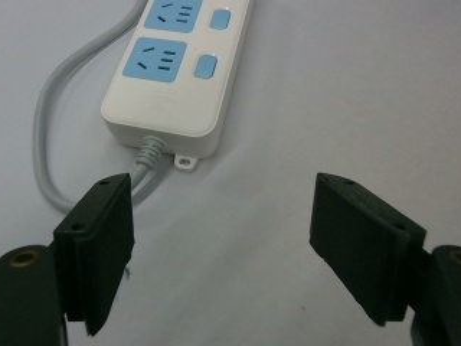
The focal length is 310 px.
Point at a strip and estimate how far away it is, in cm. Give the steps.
Pixel: (170, 80)
Opposite edges: (121, 60), (231, 88)
Size in the image = √((231 − 121)² + (88 − 60)²) = 114 px
Real size ≈ 7.2 cm
Distance from the camera = focal length × real size / size in the image = 310 × 7.2 / 114 = 19.6 cm
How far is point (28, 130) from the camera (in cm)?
21.8
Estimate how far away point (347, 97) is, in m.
0.21
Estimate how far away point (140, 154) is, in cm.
18.0
